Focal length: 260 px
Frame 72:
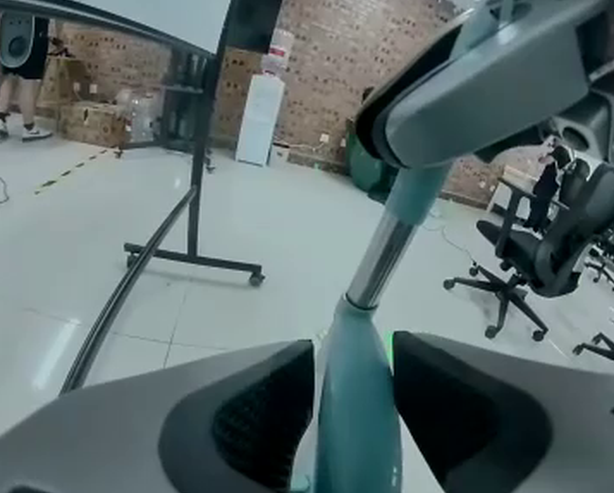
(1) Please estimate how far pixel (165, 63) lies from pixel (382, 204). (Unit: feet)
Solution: 8.3 ft
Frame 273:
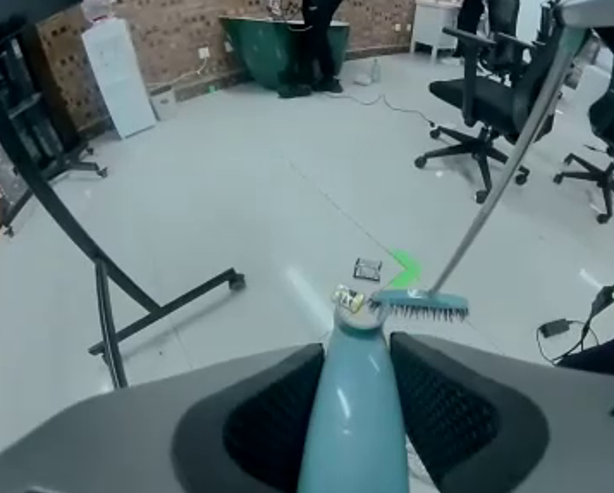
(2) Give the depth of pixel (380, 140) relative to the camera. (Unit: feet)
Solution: 4.6 ft
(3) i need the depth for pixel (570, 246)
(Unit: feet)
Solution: 2.7 ft
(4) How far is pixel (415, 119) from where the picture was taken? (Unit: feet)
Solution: 5.1 ft
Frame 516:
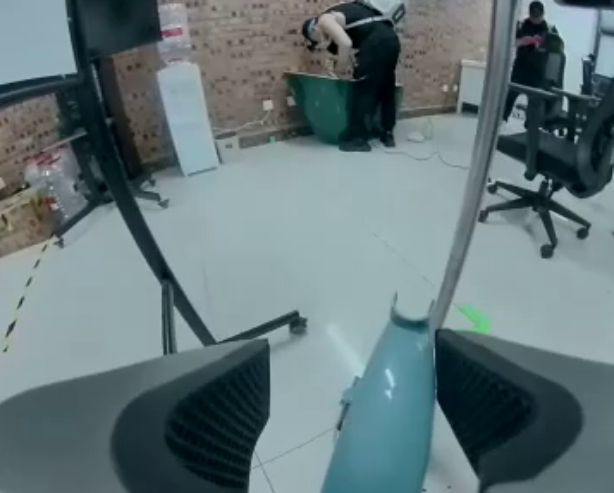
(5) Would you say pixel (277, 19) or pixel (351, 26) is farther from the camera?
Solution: pixel (277, 19)
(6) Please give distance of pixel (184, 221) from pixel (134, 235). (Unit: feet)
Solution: 3.4 ft
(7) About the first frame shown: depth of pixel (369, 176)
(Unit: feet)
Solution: 7.8 ft
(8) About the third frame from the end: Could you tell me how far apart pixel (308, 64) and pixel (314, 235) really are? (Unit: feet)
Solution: 6.0 ft
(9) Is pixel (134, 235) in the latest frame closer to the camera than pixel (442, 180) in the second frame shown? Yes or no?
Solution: yes
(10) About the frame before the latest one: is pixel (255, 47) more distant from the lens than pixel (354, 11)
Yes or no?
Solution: no
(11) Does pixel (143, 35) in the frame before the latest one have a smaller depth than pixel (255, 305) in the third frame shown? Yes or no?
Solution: no
